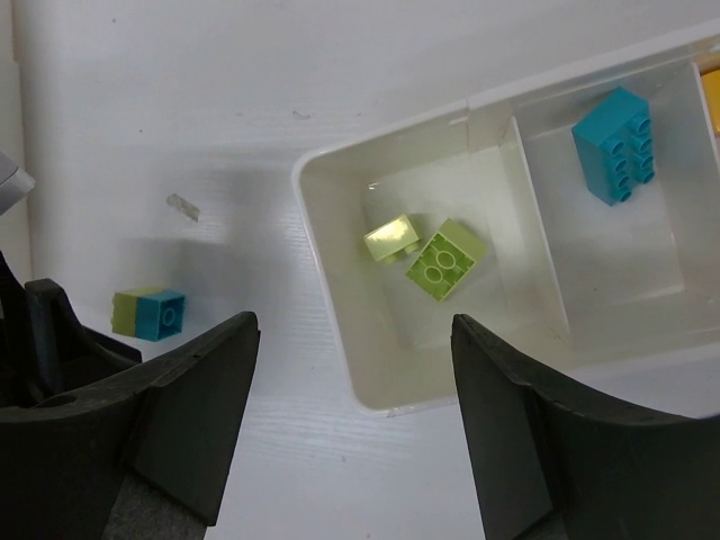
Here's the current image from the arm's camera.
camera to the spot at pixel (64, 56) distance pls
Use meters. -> 0.351 m.
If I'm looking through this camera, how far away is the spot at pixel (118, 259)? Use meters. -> 0.356 m.
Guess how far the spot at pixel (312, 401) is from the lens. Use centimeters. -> 33.4 cm.
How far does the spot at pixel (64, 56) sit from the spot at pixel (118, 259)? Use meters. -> 0.168 m.
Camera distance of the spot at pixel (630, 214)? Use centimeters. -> 28.2 cm.
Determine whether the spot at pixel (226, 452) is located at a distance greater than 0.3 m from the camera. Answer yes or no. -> No.
